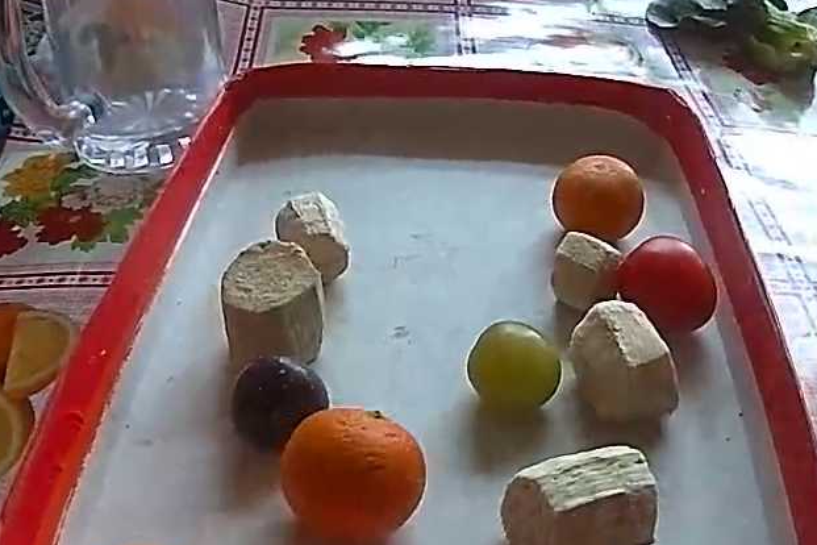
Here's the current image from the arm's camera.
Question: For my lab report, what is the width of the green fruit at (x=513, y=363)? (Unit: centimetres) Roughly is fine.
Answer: 3 cm

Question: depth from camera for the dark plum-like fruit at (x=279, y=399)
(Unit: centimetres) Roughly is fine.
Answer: About 22 cm from the camera.

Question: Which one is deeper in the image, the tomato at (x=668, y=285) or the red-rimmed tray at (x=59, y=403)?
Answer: The tomato.

